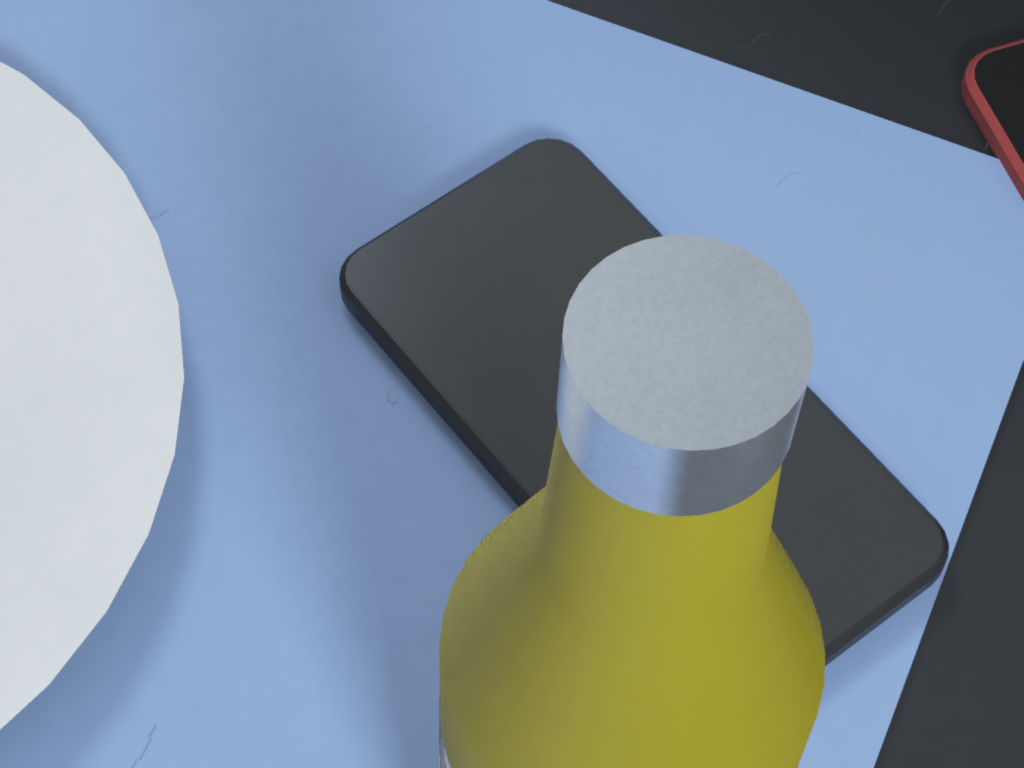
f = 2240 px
The picture puts the point at (417, 256) at a depth of 53.7 centimeters.
The depth of the bottle at (648, 538) is 28.1 centimeters.
The distance between the lens and the point at (269, 653) is 49.4 centimeters.
The camera sees the point at (300, 401) at a depth of 52.6 centimeters.
